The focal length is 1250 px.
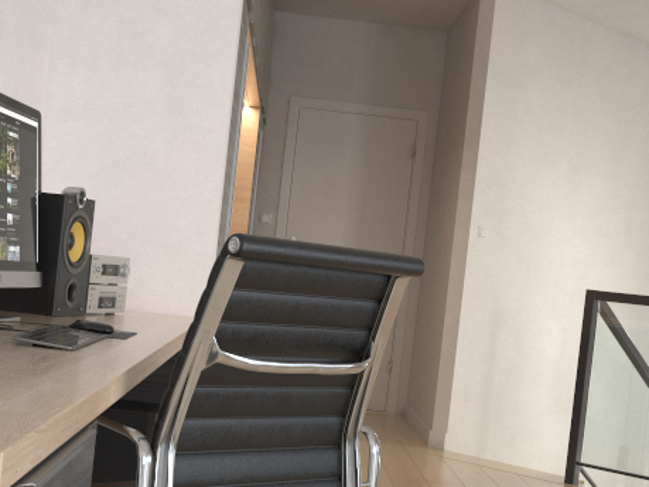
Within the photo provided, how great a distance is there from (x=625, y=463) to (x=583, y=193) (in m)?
2.34

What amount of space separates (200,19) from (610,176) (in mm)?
4695

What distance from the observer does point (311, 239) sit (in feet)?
28.8

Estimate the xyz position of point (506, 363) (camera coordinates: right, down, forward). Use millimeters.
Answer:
(1104, 724, 7558)

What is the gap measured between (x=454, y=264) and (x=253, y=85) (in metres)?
1.59

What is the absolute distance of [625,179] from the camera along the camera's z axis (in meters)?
8.42

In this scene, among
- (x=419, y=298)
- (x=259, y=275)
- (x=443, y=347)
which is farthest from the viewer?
(x=419, y=298)

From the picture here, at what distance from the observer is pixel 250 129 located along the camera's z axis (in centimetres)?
753

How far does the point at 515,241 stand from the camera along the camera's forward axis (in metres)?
7.53

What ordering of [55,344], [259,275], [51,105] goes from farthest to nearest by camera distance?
[51,105] > [55,344] > [259,275]

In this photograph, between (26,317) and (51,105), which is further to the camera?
(51,105)

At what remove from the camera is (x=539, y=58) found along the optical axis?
7.59 m

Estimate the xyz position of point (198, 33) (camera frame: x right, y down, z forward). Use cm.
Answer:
(-42, -69, 418)

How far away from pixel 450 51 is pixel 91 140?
4.75 metres

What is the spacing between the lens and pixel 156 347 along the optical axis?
8.69ft

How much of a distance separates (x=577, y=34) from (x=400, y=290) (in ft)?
19.5

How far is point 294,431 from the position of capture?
7.34 feet

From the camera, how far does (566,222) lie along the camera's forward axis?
792 cm

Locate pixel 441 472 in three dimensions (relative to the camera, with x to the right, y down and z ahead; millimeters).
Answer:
(596, 1160, 6316)

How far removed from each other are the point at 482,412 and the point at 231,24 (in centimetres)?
387

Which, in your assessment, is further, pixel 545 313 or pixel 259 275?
pixel 545 313

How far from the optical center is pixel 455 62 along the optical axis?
26.7 feet
